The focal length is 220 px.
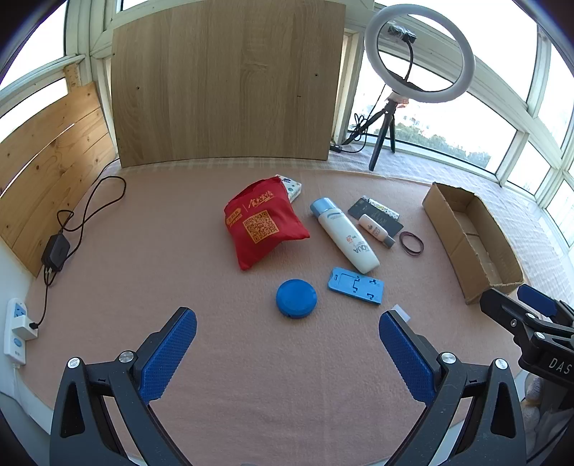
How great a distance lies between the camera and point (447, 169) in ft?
2.011

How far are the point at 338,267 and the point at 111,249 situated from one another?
375 mm

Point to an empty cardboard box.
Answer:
(470, 244)

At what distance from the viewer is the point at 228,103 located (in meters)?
0.395

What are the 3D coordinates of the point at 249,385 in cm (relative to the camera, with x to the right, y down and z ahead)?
(-4.1, 15.2, 20.1)

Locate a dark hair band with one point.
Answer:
(412,243)

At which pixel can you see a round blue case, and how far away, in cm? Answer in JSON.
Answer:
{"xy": [296, 298], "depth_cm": 26.0}

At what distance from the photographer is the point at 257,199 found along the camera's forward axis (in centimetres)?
30.1

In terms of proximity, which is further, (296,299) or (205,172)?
(205,172)

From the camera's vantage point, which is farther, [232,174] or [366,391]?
[232,174]

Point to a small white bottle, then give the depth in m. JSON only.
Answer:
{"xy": [377, 230], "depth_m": 0.341}

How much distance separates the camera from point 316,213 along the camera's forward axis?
0.350 meters

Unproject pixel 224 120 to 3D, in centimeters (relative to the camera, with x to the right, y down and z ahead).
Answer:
(-14.1, -27.6, 42.1)

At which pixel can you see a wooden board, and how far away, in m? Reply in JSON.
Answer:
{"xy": [226, 82], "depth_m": 0.363}

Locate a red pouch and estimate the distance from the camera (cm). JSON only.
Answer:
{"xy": [264, 226], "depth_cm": 28.2}

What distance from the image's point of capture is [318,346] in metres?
0.235

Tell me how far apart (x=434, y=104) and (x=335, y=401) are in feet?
2.763

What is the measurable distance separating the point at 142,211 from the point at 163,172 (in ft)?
0.441

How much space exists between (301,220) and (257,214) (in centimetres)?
9.7

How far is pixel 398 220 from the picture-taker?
0.387 metres

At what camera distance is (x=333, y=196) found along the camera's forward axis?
0.411 metres

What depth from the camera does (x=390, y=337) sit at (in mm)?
92

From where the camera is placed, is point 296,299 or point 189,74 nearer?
point 296,299
